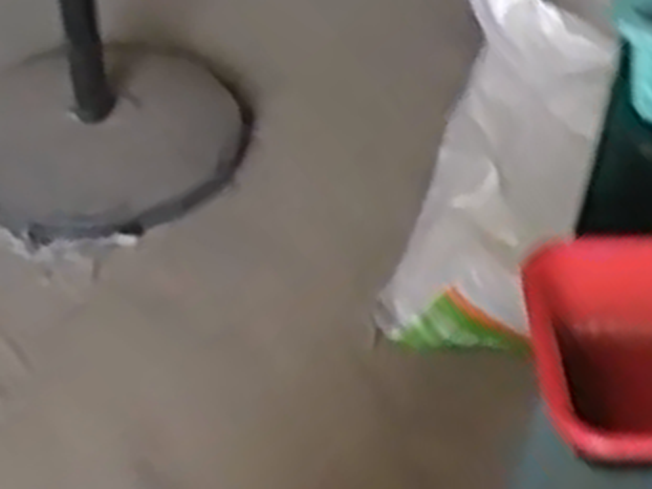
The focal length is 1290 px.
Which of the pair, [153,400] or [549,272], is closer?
[549,272]

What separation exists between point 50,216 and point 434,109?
0.556 metres

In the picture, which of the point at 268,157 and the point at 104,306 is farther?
the point at 268,157

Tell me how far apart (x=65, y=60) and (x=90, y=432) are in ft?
1.966

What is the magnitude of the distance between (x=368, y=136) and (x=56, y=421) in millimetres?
610

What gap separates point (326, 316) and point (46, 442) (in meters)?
0.383

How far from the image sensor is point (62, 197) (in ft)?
5.914

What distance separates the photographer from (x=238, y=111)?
1962mm

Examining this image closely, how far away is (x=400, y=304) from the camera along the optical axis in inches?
66.01

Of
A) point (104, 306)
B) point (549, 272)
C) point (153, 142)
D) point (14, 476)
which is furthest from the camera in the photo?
point (153, 142)

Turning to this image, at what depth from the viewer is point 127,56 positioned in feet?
6.593

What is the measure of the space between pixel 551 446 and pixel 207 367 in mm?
968

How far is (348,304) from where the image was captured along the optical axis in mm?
1702

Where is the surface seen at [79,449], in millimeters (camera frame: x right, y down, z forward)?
(-287, 239, 1549)

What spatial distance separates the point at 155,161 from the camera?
1.863 meters

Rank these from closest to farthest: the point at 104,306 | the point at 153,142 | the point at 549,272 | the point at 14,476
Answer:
1. the point at 549,272
2. the point at 14,476
3. the point at 104,306
4. the point at 153,142

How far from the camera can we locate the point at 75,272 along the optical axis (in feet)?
5.686

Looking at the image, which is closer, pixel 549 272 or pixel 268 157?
pixel 549 272

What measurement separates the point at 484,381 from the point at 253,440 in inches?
11.44

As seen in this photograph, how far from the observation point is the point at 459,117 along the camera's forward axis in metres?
1.550

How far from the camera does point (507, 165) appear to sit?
1.483m

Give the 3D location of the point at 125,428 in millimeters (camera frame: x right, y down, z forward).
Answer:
(-238, 219, 1576)

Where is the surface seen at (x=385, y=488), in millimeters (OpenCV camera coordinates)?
(70, 284, 1525)
